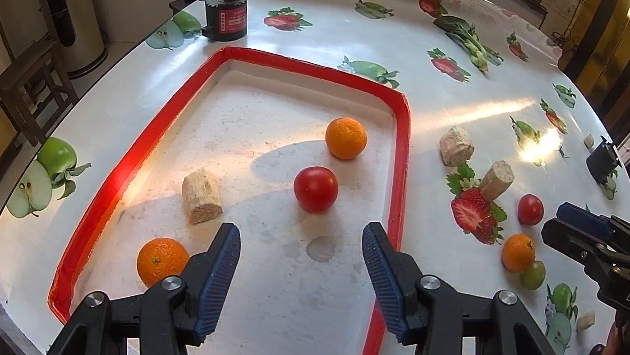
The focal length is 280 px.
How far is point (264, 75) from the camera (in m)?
0.294
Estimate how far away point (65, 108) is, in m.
1.118
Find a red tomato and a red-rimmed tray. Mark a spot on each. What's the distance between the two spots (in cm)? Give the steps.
Red tomato: pixel (315, 183), depth ~ 19.1 cm
Red-rimmed tray: pixel (337, 85), depth ~ 28.2 cm
Offset in the image plane ~ 9.7 cm
Depth offset = 28.2 - 19.1 = 9.1 cm
Distance = sqrt(offset in the image plane**2 + depth offset**2) = sqrt(9.7**2 + 9.1**2) = 13.3 cm
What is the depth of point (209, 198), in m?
0.174
